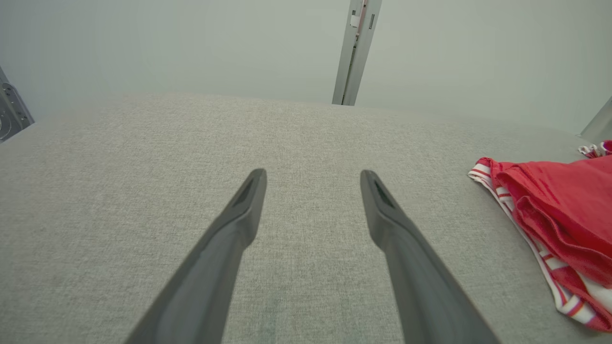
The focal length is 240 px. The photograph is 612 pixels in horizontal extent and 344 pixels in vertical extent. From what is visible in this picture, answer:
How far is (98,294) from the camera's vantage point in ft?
0.467

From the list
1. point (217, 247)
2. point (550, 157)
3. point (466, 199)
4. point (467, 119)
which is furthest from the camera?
point (467, 119)

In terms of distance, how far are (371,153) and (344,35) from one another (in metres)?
0.476

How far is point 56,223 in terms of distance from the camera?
6.86 inches

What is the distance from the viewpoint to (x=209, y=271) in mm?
62

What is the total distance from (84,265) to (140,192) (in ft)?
0.231

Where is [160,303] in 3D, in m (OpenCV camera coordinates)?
(-0.035, 0.033, 0.053)

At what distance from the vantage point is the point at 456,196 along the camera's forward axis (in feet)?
0.816

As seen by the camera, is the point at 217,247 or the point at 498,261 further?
the point at 498,261

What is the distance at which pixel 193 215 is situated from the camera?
194 mm

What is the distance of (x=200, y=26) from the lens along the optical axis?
596 mm

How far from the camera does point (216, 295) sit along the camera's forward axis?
61 millimetres

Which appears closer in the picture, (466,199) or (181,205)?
(181,205)

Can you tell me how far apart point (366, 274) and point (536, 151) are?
15.68 inches

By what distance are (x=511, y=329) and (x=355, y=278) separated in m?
0.116

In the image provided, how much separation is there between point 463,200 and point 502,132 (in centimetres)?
27.6

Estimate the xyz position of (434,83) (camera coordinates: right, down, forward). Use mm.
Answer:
(401, -251, 723)

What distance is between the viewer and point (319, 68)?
67.8 centimetres

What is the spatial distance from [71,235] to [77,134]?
170 millimetres

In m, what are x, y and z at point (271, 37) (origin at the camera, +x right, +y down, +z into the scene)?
(-0.094, -0.339, 0.621)

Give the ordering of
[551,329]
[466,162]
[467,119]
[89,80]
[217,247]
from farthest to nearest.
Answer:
[89,80], [467,119], [466,162], [551,329], [217,247]

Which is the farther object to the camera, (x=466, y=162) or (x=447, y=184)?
(x=466, y=162)

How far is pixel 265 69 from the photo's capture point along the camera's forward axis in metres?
0.672
